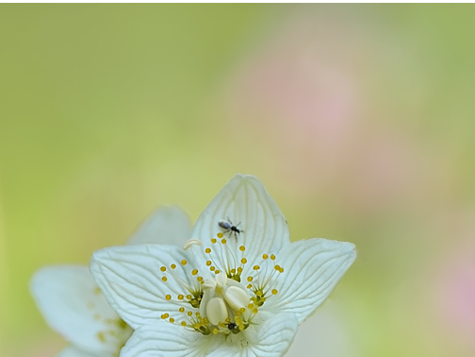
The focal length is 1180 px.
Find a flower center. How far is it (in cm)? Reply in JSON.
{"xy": [221, 290], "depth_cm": 11.4}
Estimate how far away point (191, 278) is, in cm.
11.7
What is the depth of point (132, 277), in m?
0.115
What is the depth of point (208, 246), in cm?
12.0
